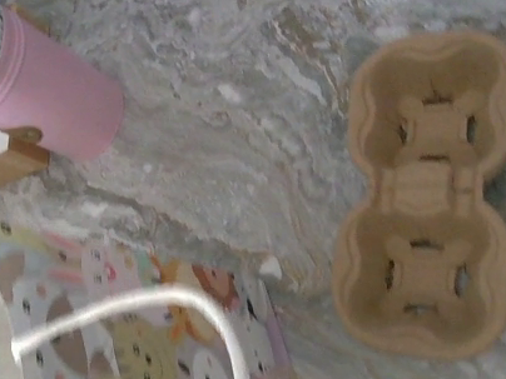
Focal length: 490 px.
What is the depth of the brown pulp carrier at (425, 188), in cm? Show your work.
Actual size: about 21.3 cm
Endpoints: (419, 356), (432, 35)
Apparent size = sqrt((432 - 419)^2 + (356 - 35)^2) = 321 px
Depth = focal length * actual size / apparent size = 490 * 21.3 / 321 = 32.5 cm
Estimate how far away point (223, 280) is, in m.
0.354
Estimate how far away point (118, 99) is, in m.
0.543
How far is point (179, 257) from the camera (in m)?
0.471
